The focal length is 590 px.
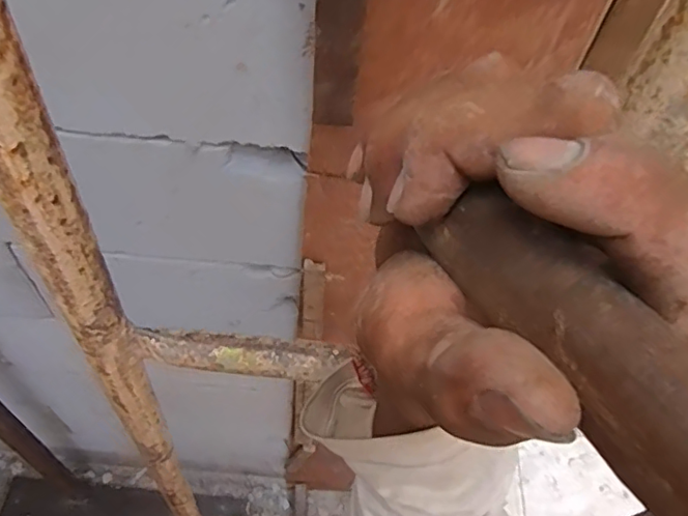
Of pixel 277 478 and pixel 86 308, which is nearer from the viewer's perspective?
pixel 86 308

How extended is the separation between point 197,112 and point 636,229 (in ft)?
1.65

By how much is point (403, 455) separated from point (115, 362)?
150 millimetres

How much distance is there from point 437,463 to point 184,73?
414mm

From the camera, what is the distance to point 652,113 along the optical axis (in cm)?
15.9

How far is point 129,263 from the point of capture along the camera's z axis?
0.74m

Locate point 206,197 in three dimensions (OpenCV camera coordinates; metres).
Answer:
(-0.154, -0.067, 0.651)

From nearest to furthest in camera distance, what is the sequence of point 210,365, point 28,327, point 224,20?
point 210,365 < point 224,20 < point 28,327

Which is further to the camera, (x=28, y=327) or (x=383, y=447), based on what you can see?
(x=28, y=327)

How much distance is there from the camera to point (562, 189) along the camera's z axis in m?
0.11

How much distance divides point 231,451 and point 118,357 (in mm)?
1147

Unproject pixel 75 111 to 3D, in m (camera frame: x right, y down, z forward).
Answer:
(-0.259, -0.140, 0.554)

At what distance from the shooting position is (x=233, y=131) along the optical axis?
1.869 feet

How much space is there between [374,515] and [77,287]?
0.17 meters

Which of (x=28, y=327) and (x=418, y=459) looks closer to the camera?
(x=418, y=459)

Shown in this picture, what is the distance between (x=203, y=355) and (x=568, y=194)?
20.9 cm

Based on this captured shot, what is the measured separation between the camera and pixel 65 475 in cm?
146.9

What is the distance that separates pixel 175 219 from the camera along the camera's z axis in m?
0.68

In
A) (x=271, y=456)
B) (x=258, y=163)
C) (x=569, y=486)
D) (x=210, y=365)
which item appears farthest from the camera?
(x=569, y=486)

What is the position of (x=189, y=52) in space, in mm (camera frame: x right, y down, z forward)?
(-133, -174, 502)

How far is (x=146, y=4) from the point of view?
46.8 cm

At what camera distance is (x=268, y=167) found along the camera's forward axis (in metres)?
0.62

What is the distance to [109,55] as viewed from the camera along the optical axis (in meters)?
0.51
